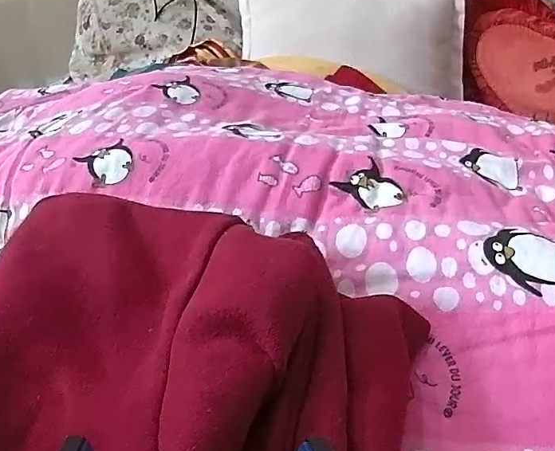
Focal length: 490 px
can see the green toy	False.
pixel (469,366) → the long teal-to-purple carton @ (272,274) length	Not in view.
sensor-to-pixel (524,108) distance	29 in.
